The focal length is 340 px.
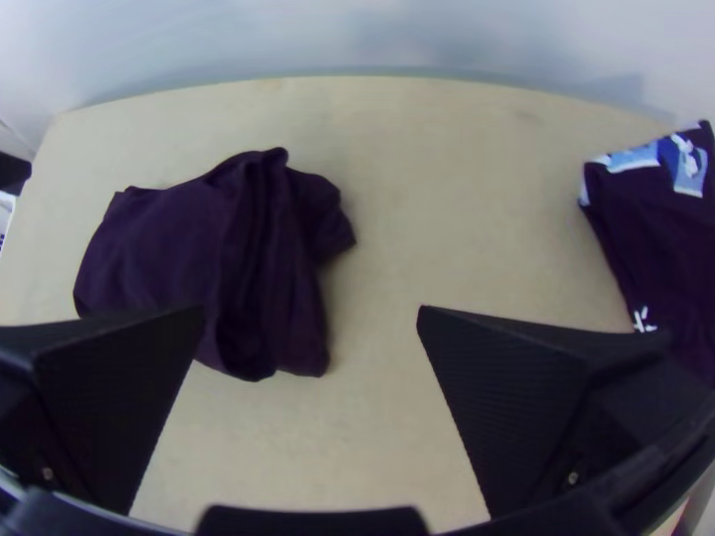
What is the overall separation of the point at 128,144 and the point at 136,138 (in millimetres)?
17

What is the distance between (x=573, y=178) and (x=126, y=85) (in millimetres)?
672

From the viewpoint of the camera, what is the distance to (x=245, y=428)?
0.282 metres

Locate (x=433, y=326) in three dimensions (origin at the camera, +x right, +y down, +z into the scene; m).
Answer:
(0.023, 0.018, 0.101)

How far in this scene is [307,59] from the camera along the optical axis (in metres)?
0.380

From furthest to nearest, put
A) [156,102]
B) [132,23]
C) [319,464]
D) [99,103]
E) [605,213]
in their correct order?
[99,103] > [156,102] > [132,23] > [319,464] > [605,213]

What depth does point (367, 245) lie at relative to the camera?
0.304 m

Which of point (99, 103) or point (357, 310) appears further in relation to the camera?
point (99, 103)

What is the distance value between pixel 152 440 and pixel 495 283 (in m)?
0.271

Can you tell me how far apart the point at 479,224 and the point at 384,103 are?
0.540 ft

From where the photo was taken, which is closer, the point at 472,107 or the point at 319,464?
the point at 319,464

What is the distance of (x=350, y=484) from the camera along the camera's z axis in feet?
0.842

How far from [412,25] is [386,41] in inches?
1.61

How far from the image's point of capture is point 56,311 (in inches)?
13.81

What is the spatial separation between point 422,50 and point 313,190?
0.235 metres

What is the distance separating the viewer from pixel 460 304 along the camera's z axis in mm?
280

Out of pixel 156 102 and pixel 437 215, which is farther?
pixel 156 102

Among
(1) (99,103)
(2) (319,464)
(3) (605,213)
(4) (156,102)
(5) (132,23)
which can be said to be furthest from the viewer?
(1) (99,103)

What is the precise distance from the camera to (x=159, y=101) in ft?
1.329

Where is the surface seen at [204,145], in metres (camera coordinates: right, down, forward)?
(-0.185, -0.147, 0.364)

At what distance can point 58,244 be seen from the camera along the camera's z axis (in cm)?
37.9

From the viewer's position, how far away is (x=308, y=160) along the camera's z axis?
1.096 feet

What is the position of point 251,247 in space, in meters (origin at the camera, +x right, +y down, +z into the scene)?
(-0.080, -0.015, 0.250)
